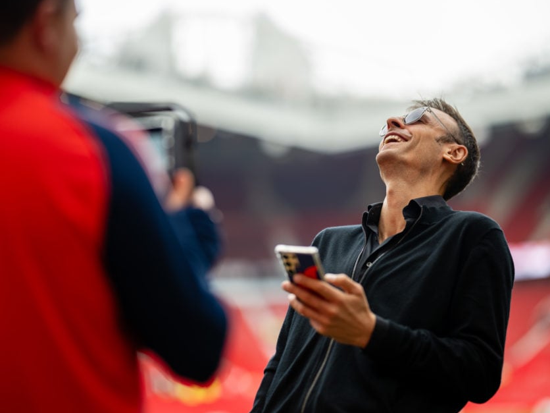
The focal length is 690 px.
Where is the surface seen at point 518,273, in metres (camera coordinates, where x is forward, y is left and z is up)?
(18.18, -6.43, -1.78)

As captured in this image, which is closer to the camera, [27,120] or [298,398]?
[27,120]

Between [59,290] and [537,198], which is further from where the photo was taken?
[537,198]

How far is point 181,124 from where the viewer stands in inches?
85.6

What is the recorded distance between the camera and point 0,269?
0.97m

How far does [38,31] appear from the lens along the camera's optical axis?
1.09m

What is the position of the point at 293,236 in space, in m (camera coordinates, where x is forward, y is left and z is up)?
(20.63, -0.56, -0.89)

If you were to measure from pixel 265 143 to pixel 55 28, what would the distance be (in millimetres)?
17599

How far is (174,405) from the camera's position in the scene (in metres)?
16.4

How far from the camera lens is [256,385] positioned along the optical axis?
693 inches

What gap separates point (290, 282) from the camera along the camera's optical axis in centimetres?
165

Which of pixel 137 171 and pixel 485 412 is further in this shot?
pixel 485 412

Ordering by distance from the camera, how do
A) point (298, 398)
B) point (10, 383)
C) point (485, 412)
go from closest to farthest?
point (10, 383)
point (298, 398)
point (485, 412)

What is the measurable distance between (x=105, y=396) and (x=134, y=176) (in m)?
0.33

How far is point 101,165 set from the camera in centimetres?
103

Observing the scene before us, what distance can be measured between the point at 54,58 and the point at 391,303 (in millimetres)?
1172

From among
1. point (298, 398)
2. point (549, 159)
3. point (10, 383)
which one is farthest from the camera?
point (549, 159)

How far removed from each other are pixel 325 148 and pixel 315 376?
1699 centimetres

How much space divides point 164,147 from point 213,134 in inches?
642

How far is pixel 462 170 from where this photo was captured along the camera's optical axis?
2341 millimetres

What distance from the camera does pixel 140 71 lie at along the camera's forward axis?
1665 cm

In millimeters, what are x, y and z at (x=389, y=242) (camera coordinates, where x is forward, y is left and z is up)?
(2066, -342, -107)

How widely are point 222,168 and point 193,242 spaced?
2009 cm
